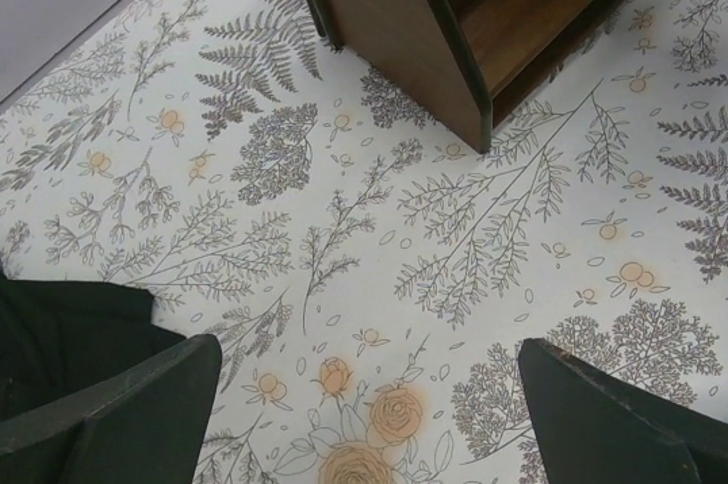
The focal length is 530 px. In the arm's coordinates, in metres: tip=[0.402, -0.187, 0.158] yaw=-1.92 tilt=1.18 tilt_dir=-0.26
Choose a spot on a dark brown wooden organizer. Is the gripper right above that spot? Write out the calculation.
Dark brown wooden organizer: at (398, 12)
Where the gripper would land: (422, 393)
Gap right in the picture ≈ 0.001 m
Gap up in the picture ≈ 0.170 m
Picture right, in the arm's axes = (cos(yaw), sin(yaw)) = (cos(-1.92), sin(-1.92)) = (-0.342, -0.940)
Picture up, in the arm's axes = (-sin(yaw), cos(yaw)) = (0.940, -0.342)
Move = gap right × picture right + gap up × picture up = 0.001 × (-0.342, -0.940) + 0.170 × (0.940, -0.342) = (0.159, -0.059) m
Goal = tip + move = (0.402, -0.187) + (0.159, -0.059) = (0.561, -0.246) m
Length of the move = √(0.159² + (-0.059)²) = 0.170 m
Lined up (within 0.02 m)? 0.170 ≥ 0.02, so no
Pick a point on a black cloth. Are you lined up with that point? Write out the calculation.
Black cloth: at (30, 341)
Where the gripper would land: (422, 393)
Gap right in the picture ≈ -0.228 m
Gap up in the picture ≈ 0.030 m
Picture right, in the arm's axes = (cos(yaw), sin(yaw)) = (cos(-1.92), sin(-1.92)) = (-0.342, -0.940)
Picture up, in the arm's axes = (-sin(yaw), cos(yaw)) = (0.940, -0.342)
Move = gap right × picture right + gap up × picture up = -0.228 × (-0.342, -0.940) + 0.030 × (0.940, -0.342) = (0.106, 0.204) m
Goal = tip + move = (0.402, -0.187) + (0.106, 0.204) = (0.508, 0.017) m
Length of the move = √(0.106² + 0.204²) = 0.230 m
Lined up (within 0.02 m)? 0.230 ≥ 0.02, so no
